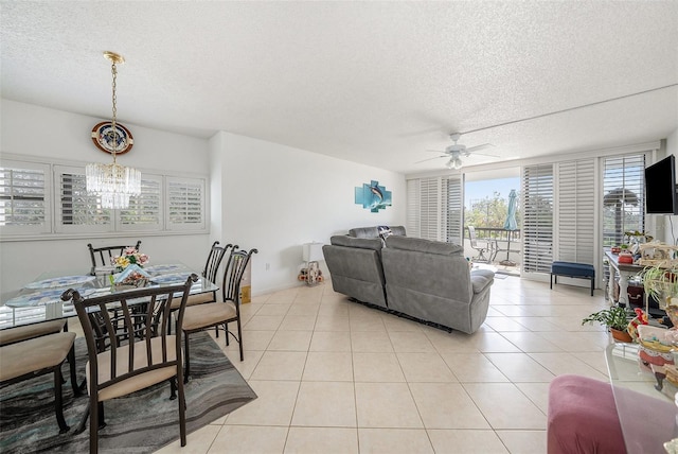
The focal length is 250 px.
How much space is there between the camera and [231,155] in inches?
150

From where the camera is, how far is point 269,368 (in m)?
2.20

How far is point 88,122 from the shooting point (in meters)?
3.19

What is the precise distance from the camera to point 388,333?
2.87m

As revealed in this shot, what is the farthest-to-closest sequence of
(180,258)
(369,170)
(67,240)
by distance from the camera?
1. (369,170)
2. (180,258)
3. (67,240)

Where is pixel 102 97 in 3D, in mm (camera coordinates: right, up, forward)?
(-2537, 1391, 2672)

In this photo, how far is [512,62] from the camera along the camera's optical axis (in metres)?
2.02

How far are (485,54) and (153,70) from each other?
2761mm

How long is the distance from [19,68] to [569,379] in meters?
4.59

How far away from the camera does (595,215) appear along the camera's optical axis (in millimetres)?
4504

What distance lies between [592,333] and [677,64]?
2661mm

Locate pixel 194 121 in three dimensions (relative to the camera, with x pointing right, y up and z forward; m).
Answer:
(-1.93, 1.41, 3.33)

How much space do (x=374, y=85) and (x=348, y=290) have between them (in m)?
2.69

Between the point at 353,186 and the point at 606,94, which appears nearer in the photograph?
the point at 606,94

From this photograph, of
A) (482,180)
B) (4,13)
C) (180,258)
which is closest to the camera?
(4,13)

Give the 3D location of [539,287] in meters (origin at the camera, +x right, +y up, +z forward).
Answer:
(3.76, -1.14, 4.68)

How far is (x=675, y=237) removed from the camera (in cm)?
334

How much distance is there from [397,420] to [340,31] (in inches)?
103

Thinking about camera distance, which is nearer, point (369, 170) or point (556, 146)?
point (556, 146)

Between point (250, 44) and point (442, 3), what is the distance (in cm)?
131

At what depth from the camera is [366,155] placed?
202 inches

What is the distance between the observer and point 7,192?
109 inches

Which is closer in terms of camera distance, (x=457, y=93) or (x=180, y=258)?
(x=457, y=93)
